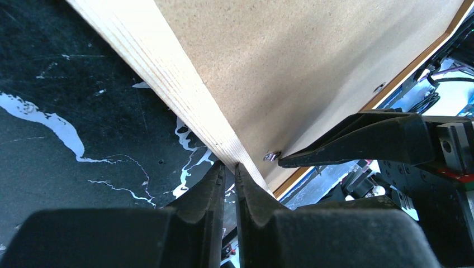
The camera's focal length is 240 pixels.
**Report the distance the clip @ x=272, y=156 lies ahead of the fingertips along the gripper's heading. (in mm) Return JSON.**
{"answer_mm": 35}

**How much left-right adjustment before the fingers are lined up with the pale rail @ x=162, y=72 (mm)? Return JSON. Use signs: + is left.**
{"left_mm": 21}

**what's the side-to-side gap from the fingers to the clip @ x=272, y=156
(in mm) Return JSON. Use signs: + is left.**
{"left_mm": -36}

